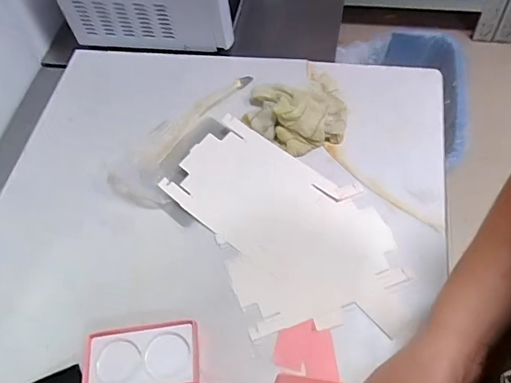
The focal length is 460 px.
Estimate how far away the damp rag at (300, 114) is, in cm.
76.6
